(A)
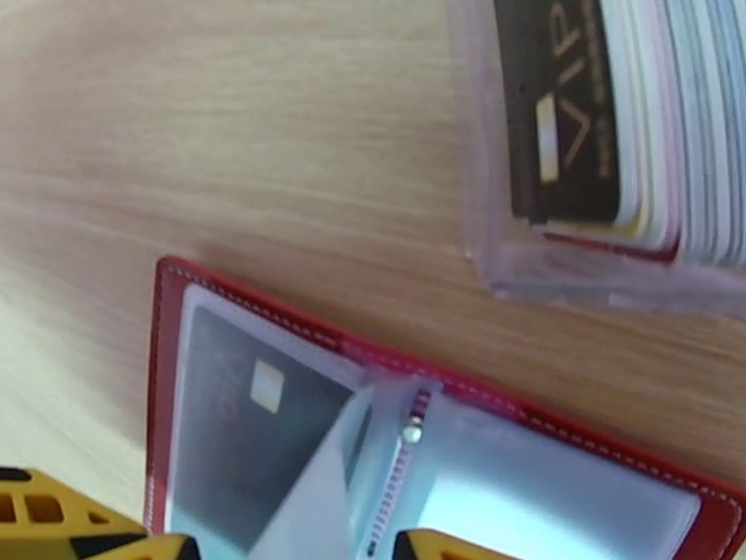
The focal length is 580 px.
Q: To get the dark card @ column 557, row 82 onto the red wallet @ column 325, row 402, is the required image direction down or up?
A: down
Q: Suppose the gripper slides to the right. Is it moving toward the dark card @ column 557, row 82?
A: yes
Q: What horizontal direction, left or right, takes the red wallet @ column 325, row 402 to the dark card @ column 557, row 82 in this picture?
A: right
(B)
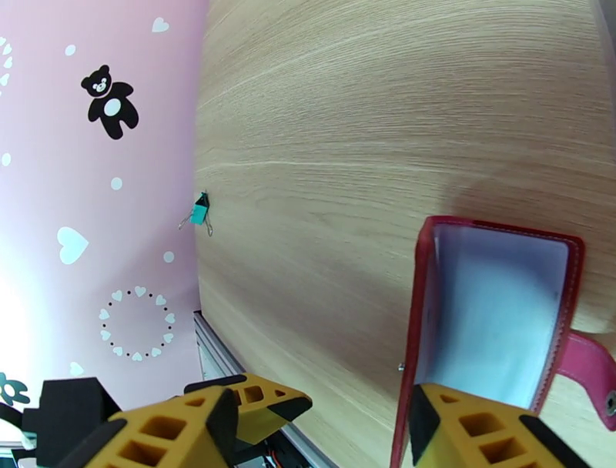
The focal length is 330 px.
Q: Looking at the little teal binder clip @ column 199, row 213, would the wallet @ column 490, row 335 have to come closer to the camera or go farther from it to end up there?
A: farther
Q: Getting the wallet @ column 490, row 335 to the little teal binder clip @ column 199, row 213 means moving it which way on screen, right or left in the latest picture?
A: left
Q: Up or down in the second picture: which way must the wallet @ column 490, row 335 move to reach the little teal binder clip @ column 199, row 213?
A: up
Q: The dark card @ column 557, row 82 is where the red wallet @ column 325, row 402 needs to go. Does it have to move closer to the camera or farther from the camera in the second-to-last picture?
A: closer
